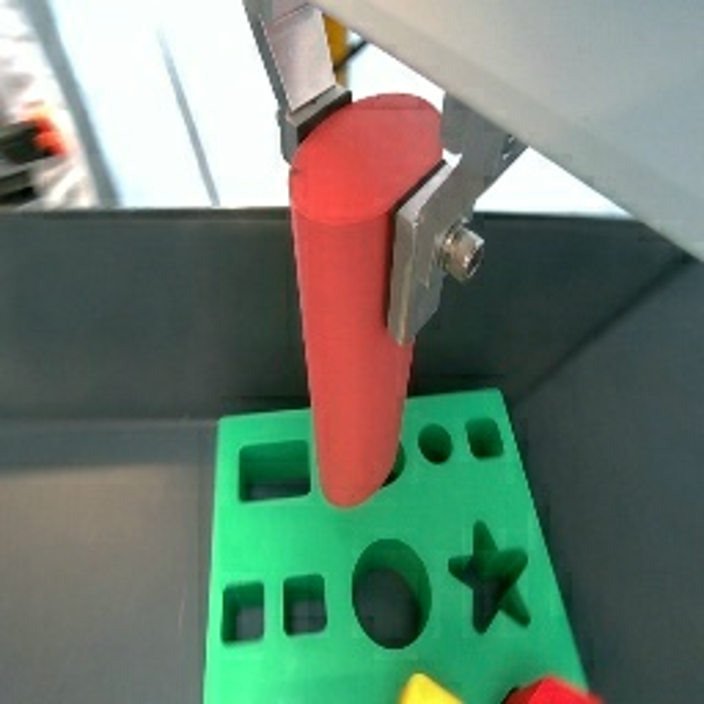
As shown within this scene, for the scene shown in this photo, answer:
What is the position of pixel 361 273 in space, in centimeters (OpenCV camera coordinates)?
(0.5, -1.7, 12.8)

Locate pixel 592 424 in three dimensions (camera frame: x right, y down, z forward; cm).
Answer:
(20.0, 4.4, 34.2)

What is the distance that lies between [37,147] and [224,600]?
11.06 inches

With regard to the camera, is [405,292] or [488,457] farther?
[488,457]

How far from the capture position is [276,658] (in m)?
0.261

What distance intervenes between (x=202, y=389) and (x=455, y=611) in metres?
0.244

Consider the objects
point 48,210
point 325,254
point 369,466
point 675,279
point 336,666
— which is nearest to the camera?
point 325,254

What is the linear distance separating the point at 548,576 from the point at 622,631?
0.186 feet

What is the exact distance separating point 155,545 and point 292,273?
0.195 metres

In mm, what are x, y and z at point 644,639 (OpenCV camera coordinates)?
(196, 141, 277)

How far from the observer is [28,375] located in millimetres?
361

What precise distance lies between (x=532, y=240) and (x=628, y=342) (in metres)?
0.105

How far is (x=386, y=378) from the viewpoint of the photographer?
0.165 m

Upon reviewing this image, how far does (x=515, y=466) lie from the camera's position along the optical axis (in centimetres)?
32.6

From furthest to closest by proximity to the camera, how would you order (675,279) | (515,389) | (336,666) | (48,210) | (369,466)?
(515,389), (675,279), (48,210), (336,666), (369,466)

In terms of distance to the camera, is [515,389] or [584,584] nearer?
[584,584]

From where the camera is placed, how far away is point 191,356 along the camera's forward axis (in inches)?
14.20

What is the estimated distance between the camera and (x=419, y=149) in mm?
127

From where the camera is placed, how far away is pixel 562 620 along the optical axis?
27.6 centimetres

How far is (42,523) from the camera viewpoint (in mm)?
343

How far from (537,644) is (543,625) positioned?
10mm

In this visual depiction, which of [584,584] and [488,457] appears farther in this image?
[488,457]

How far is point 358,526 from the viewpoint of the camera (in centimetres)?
30.0
